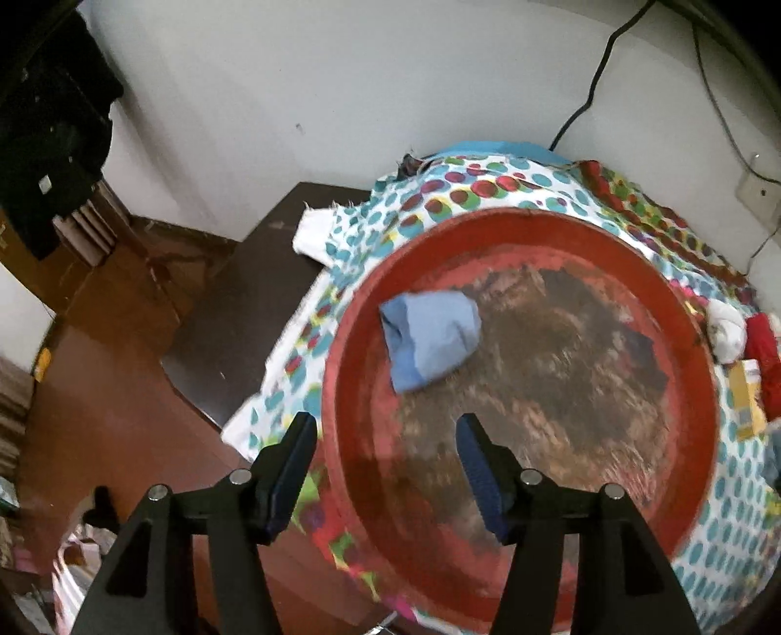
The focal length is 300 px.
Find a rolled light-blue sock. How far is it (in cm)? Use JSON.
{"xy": [430, 337], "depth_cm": 18.1}
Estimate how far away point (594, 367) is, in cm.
19.8
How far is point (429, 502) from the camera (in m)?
0.172
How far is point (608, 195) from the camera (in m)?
0.282
